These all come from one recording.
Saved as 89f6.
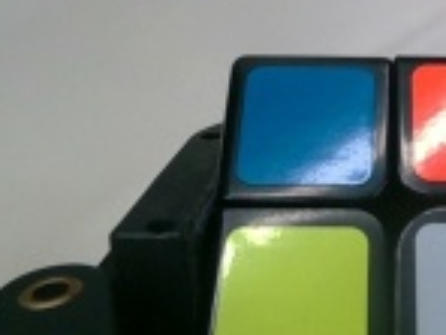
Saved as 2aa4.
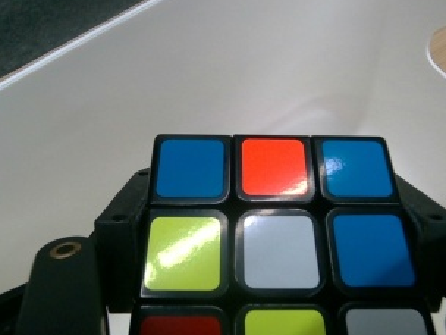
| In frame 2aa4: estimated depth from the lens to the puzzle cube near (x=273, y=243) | 2.7 in |
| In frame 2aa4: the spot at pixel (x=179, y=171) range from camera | 3.1 in |
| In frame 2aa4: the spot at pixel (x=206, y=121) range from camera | 7.3 in |
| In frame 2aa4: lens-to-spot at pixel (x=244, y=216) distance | 2.9 in |
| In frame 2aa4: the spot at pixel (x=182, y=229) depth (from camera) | 2.8 in |
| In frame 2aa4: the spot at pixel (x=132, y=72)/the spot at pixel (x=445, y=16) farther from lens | The spot at pixel (x=445, y=16) |
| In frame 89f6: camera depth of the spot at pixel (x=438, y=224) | 2.8 in |
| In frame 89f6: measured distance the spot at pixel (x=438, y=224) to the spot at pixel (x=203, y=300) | 1.1 in |
